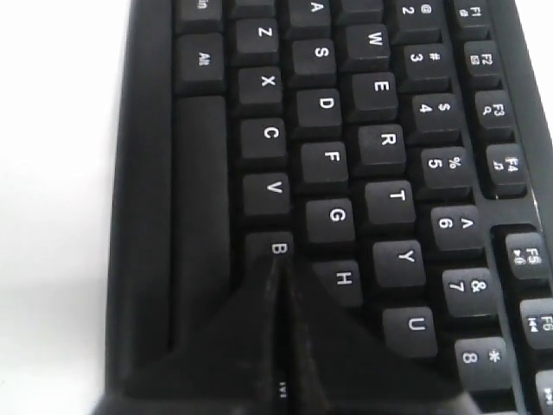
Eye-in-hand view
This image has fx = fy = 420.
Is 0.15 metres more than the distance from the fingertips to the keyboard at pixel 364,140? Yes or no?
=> Yes
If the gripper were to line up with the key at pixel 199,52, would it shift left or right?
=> Left
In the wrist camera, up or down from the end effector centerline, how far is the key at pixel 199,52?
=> 0.066 metres up
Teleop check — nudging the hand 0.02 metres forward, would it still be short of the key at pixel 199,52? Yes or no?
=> Yes
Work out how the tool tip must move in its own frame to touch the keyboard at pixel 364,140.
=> 0.027 metres right / 0.040 metres up / 0.033 metres forward
